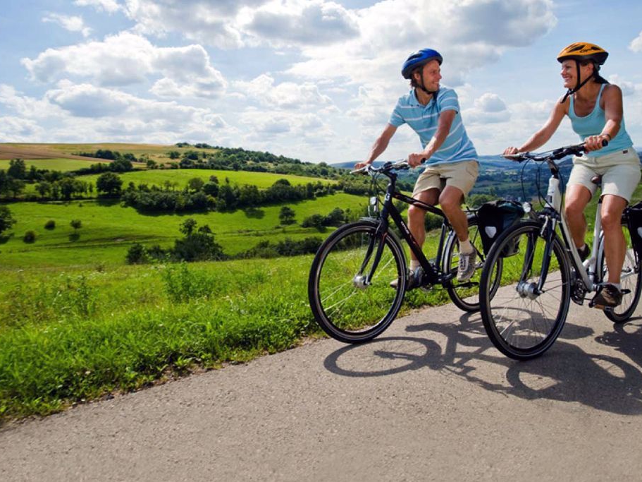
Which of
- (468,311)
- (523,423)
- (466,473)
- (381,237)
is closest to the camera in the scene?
(466,473)

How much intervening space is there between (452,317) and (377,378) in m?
1.77

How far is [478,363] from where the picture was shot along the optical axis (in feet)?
12.8

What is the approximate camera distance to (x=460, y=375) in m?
3.66

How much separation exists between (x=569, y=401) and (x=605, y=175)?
6.95 feet

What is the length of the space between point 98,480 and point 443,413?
6.16 ft

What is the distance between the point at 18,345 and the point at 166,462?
2084 mm

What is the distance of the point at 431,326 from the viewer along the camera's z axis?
4859 millimetres

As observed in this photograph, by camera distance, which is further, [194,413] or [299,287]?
[299,287]

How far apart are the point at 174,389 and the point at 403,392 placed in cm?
150

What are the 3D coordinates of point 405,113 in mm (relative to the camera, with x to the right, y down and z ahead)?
(816, -1223, 5080)

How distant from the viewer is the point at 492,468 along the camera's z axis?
2520 millimetres

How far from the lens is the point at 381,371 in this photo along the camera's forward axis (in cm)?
377

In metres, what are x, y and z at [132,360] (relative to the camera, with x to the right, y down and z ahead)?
(-1.34, 0.85, 3.73)

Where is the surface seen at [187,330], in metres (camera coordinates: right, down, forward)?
(-1.09, 0.73, 4.28)

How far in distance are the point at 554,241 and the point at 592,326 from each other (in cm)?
122

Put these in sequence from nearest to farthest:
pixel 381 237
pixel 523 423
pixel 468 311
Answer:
pixel 523 423 < pixel 381 237 < pixel 468 311

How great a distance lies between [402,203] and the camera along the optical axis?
4.78m

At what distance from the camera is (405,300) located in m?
5.53

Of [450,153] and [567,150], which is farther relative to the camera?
[450,153]

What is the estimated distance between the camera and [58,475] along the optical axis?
2.51 metres

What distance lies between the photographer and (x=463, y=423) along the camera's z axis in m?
2.97

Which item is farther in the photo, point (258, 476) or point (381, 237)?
point (381, 237)
